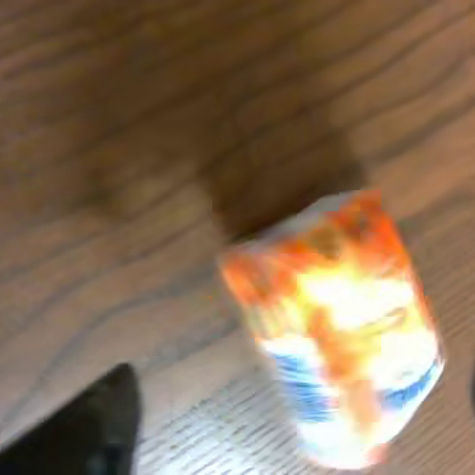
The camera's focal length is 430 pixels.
Question: In the wrist view, how should the gripper be shifted to sit in line with the snack bag at (321, 279)? [metres]
Answer: 0.01 right; 0.01 up

Question: How far ahead of the fingertips, along the gripper's axis, is the snack bag at (321, 279)? [metres]
Answer: 0.03

